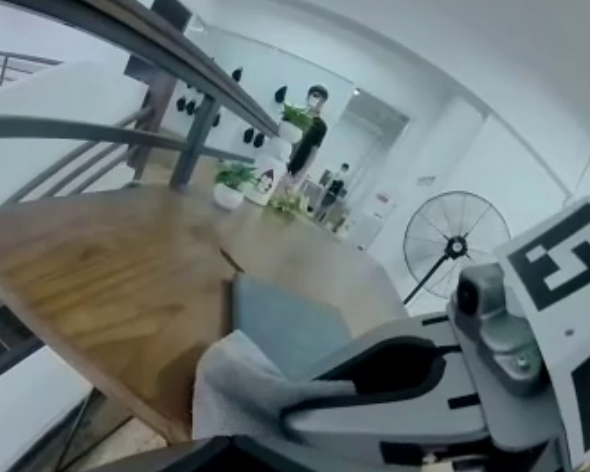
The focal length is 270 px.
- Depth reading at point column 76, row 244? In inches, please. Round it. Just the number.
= 8
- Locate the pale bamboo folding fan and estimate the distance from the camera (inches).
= Can't see any pale bamboo folding fan
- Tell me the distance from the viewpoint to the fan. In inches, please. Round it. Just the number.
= 83
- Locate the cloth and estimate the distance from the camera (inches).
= column 240, row 382, 5 inches
